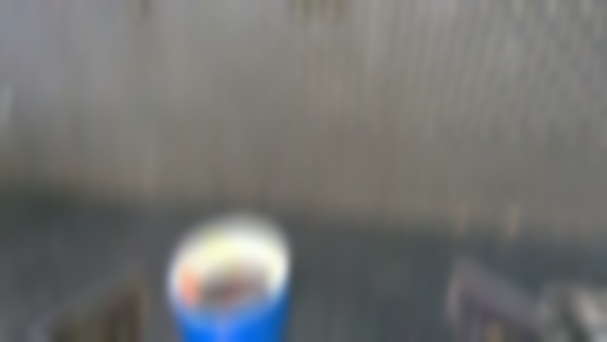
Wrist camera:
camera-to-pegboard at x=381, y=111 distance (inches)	12.6
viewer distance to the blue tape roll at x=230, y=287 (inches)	11.1
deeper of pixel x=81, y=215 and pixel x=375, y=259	pixel x=81, y=215
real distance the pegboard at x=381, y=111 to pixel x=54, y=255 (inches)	13.7
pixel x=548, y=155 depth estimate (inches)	12.5
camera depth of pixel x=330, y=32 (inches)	11.7
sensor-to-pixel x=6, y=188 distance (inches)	16.3
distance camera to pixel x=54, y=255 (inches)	12.3
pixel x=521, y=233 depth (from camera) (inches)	13.9
